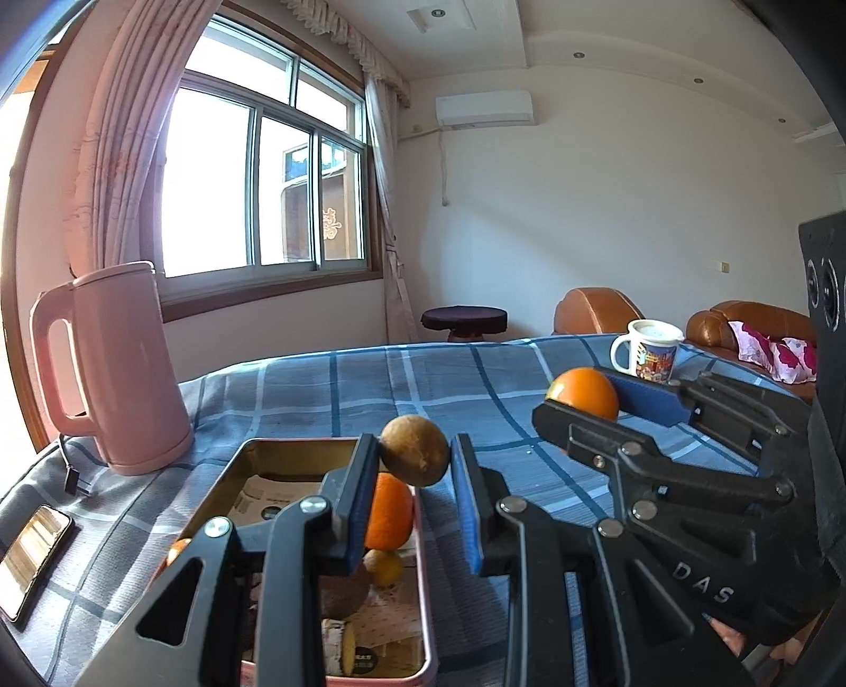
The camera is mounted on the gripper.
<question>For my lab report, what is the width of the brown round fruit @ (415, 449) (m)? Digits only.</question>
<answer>0.028</answer>
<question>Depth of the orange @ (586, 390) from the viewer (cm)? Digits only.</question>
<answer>12.2</answer>
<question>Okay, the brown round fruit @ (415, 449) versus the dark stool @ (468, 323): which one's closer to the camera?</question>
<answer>brown round fruit</answer>
